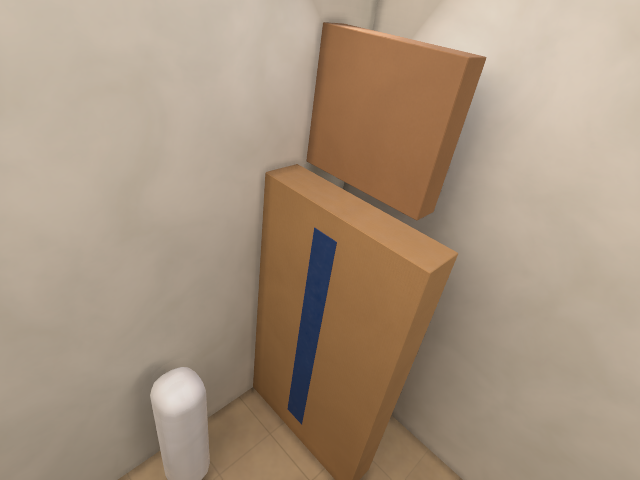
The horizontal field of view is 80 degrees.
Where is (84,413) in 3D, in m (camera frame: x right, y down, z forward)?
(-0.927, 0.683, 1.507)

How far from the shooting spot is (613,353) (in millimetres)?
1346

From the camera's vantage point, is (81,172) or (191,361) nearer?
(81,172)

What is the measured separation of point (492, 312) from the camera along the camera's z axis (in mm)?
1631

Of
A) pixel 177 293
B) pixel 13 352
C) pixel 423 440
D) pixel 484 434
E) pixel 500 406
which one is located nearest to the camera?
pixel 13 352

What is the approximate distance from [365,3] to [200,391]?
65.91 inches

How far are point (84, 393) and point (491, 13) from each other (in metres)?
2.000

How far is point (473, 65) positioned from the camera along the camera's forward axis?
44.52 inches

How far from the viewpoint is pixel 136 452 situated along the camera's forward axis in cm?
186.2

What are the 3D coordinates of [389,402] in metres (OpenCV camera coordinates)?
(0.292, 0.683, 1.608)

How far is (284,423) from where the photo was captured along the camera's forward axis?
7.243 feet

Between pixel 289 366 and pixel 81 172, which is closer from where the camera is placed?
pixel 81 172

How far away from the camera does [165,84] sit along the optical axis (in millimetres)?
1119

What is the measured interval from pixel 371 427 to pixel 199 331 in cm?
86.7

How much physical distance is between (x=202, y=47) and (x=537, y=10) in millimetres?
1037

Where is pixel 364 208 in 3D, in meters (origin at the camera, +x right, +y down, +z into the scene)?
(0.165, -0.117, 1.423)

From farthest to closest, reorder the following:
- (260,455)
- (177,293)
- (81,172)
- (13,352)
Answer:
(260,455) → (177,293) → (13,352) → (81,172)

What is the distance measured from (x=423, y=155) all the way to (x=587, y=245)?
0.635 metres

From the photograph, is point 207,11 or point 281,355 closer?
point 207,11

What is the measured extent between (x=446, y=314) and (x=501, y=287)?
1.055 ft

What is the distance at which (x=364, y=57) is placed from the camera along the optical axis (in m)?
1.334

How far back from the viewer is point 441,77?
116.6 cm

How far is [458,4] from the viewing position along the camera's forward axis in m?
1.344
